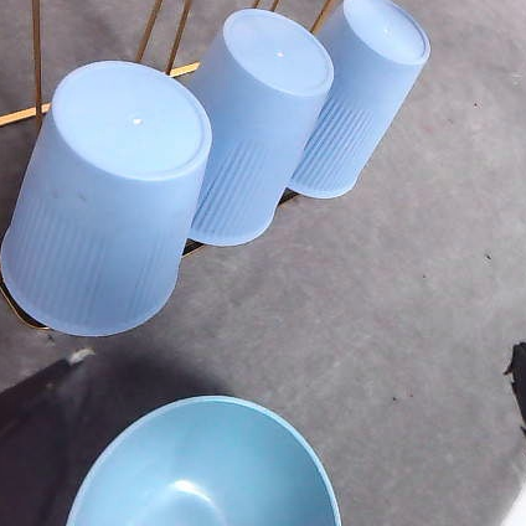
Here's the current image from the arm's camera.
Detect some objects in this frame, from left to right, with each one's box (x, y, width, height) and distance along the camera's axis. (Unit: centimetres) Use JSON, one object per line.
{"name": "light blue plastic cup", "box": [0, 61, 211, 275], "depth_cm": 21.5}
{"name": "light blue bowl", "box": [67, 396, 273, 130], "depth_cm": 28.4}
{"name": "light blue plastic cup", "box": [189, 9, 143, 237], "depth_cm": 24.5}

